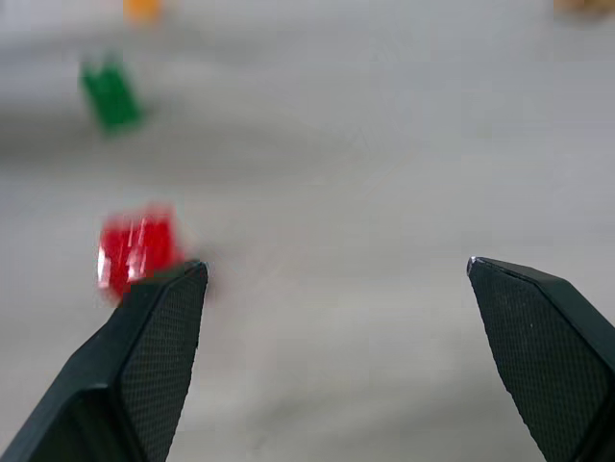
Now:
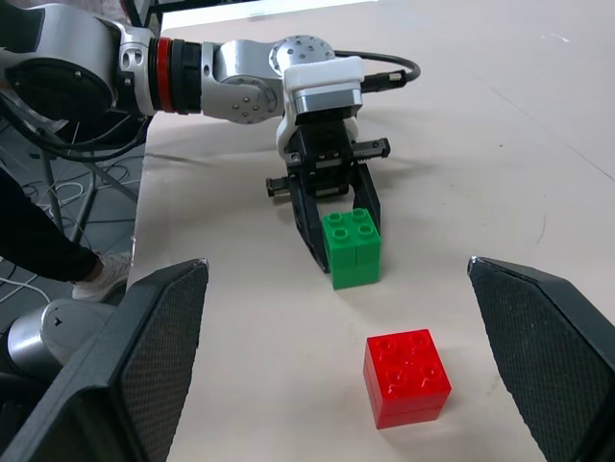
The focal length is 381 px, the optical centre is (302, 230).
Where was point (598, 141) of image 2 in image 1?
[420, 61]
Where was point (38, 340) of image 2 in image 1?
out of view
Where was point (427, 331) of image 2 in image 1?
[164, 223]
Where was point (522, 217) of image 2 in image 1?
[330, 129]
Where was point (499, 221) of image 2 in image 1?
[306, 135]
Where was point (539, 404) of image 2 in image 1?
on the gripper
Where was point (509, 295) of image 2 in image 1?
on the gripper
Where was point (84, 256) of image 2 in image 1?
out of view
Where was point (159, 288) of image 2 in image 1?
on the gripper
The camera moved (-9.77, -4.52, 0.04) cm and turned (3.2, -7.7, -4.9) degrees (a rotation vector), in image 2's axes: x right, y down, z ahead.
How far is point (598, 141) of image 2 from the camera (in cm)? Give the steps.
Same point in image 1: (420, 61)
Lens distortion: small
With the camera's turn undone = (420, 61) rotated by (-3.2, 7.7, 4.9) degrees = (489, 91)
Parallax in x = 489 − 598 = -109 px
Pixels from centre = 489 − 302 = 187 px
Depth = (focal length × move right − pixels from centre × move ahead) / parallax = (381 × (-9.77) − 187 × 0.04) / (-109) = (-3722.37 − 7.48) / (-109) = -3729.85 / (-109) = 34.2 cm
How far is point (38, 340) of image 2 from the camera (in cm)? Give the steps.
Same point in image 1: out of view, so can't triangulate
Depth ≈ 35.3 cm
